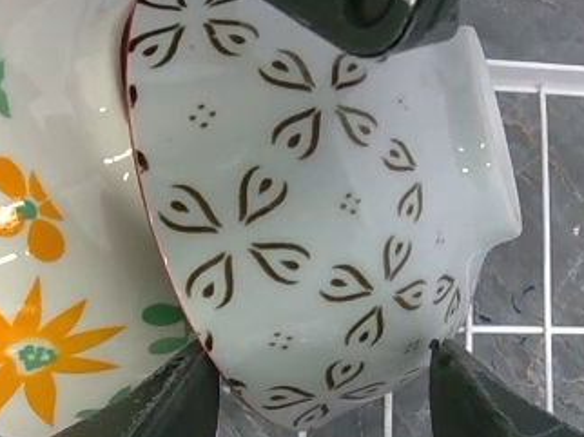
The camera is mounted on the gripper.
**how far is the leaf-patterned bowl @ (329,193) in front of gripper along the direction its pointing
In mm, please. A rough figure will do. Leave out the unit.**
9

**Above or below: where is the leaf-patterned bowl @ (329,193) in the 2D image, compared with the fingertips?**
above

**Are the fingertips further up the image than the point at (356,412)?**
yes

